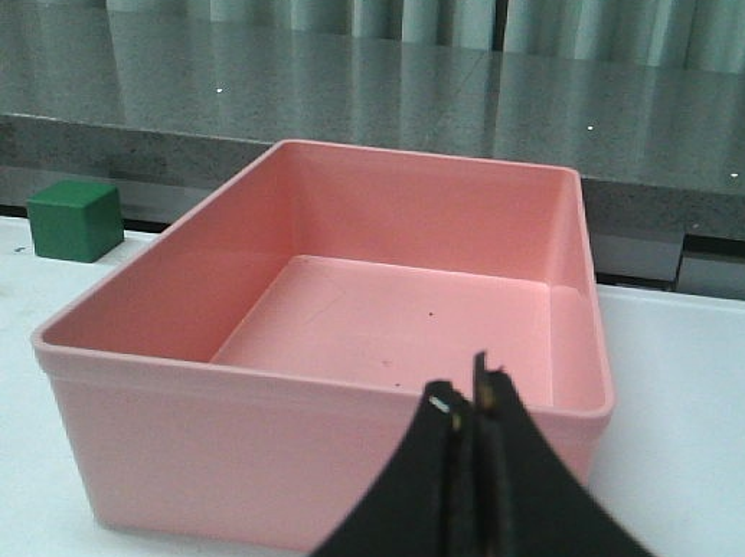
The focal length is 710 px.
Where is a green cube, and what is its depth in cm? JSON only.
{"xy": [75, 215], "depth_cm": 55.5}
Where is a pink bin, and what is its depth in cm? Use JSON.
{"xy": [238, 376], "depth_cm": 28.5}
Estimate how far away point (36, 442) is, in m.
0.39
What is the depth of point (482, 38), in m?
1.16
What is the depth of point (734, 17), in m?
1.13
